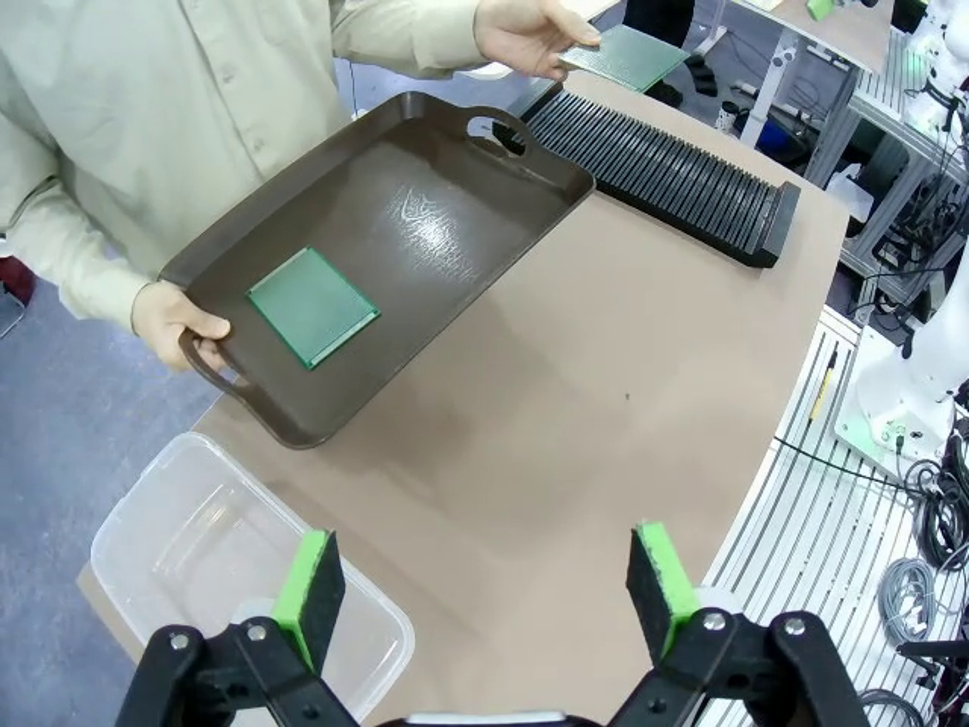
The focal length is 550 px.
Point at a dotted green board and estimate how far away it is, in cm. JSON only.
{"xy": [305, 299], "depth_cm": 52.2}
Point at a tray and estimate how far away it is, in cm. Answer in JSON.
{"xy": [415, 205], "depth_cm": 56.7}
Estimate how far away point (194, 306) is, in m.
0.496
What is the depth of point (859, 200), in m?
1.631
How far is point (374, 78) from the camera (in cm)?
215.5
